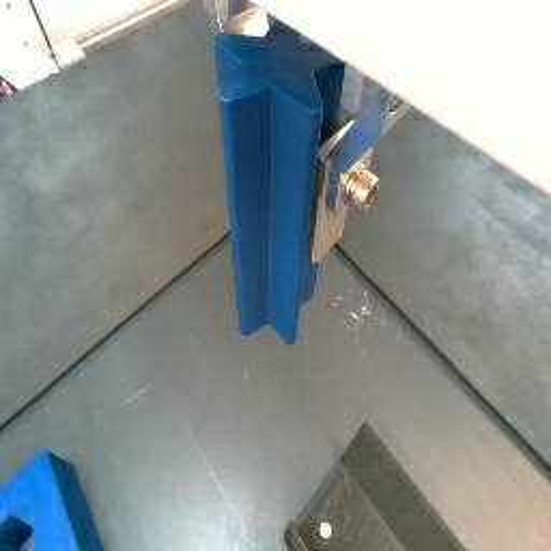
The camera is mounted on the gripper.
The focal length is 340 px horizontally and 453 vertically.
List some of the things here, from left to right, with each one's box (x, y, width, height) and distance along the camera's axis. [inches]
1. blue plastic block: [0, 452, 103, 99], 10.9 in
2. blue plastic block: [215, 28, 129, 316], 3.8 in

